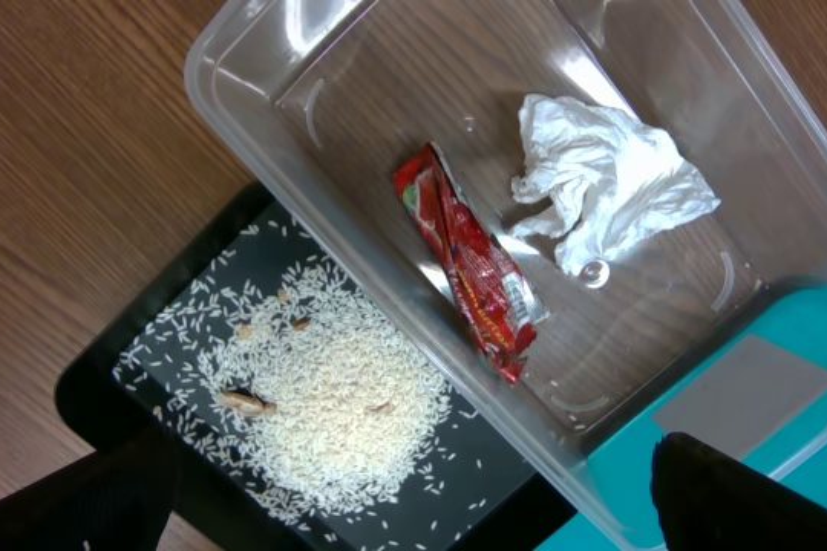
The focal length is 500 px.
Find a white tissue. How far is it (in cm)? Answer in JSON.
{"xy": [616, 176], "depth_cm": 24.6}
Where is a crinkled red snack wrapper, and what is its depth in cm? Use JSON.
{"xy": [496, 303], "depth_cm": 29.0}
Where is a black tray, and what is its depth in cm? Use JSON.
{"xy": [104, 403], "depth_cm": 29.9}
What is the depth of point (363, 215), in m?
0.301
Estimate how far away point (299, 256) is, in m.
0.302
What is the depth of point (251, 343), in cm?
31.0
